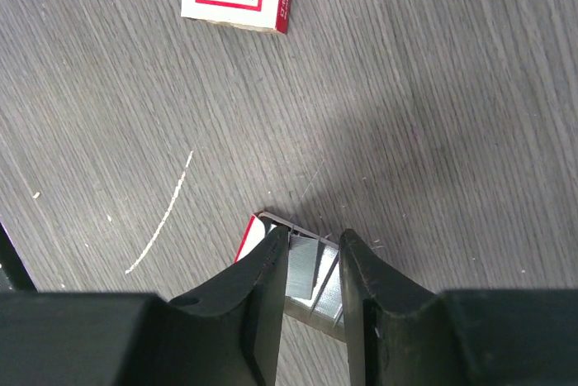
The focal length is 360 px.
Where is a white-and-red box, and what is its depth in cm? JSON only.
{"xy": [248, 9], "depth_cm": 13.3}
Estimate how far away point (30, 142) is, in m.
0.179
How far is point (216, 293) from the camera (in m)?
0.079
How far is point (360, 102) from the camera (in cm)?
14.7
